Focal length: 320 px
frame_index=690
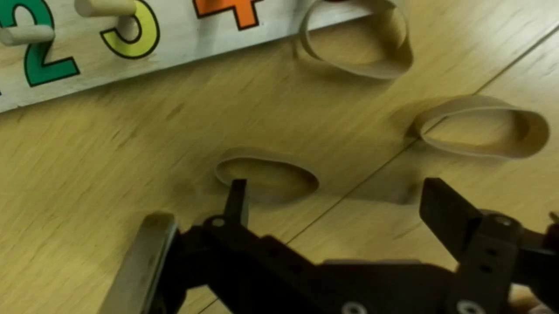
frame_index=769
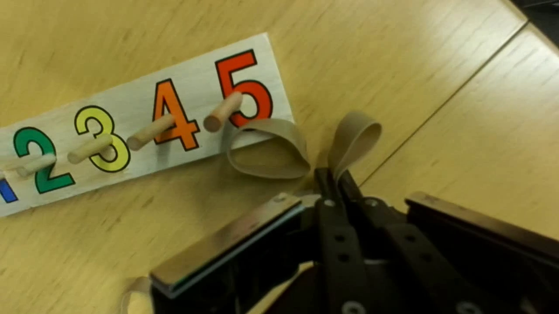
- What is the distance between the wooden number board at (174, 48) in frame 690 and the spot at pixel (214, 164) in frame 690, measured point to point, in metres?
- Around 0.062 m, point to point.
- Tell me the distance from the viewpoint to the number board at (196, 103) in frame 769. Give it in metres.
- 0.175 m.
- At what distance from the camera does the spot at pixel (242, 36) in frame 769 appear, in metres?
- Estimated at 0.172 m.
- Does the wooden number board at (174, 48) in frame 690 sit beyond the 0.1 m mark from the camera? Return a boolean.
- True
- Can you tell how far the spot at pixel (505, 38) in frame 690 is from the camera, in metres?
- It's 0.134 m away.
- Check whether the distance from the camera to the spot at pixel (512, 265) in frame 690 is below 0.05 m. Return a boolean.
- False
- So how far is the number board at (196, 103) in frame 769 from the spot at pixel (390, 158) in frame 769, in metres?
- About 0.115 m, straight-line.
